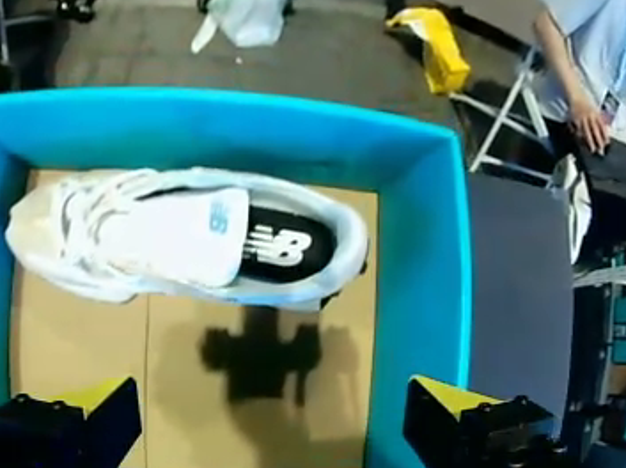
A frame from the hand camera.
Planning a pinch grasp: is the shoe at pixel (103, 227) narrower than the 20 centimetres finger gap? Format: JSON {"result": true}
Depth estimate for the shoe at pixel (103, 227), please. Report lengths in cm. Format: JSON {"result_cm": 23.6}
